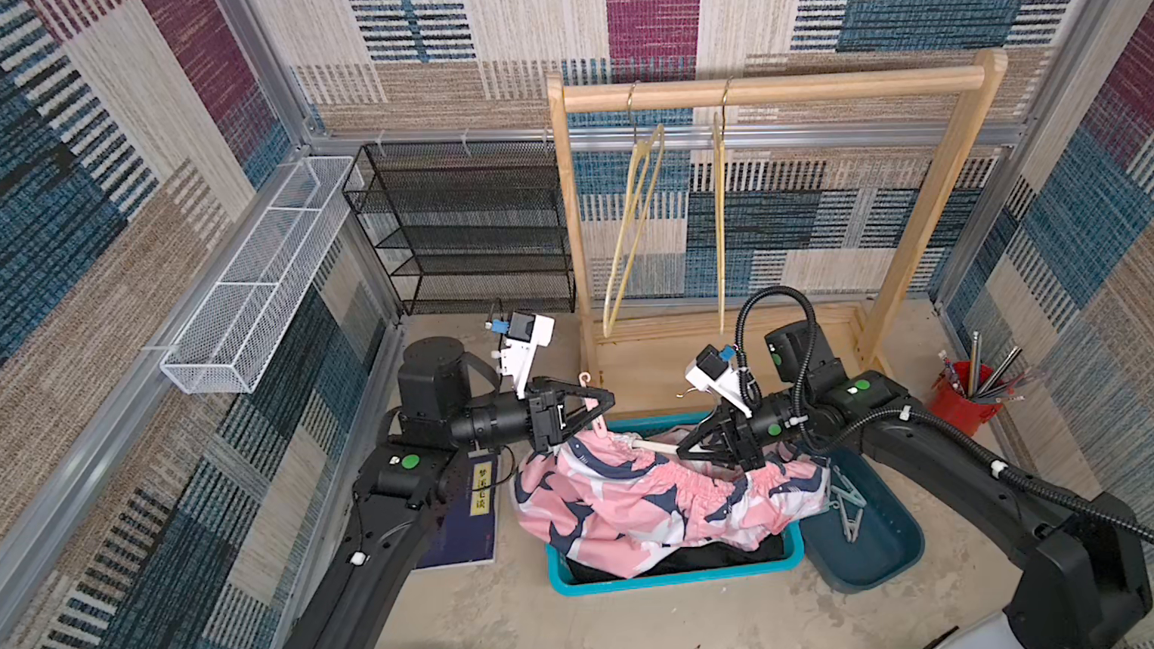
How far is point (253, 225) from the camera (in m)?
0.795
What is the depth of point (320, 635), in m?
0.424
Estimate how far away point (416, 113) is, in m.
0.930
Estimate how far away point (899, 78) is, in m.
0.673
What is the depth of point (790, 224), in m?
1.134
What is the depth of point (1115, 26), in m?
0.805
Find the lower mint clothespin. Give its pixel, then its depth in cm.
(846, 489), 94.1 cm
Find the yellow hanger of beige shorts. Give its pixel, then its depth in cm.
(632, 228), 113.5 cm
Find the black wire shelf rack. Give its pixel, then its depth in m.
(459, 227), 1.116 m
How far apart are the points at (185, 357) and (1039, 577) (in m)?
0.881
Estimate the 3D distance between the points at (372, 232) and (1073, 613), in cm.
117.7
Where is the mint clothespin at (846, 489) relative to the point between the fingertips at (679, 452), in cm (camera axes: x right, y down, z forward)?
28.7, 9.4, 20.5
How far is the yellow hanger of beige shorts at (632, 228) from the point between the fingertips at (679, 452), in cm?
55.4
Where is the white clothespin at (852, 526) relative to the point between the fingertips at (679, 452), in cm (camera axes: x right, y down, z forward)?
28.0, 14.3, 16.3
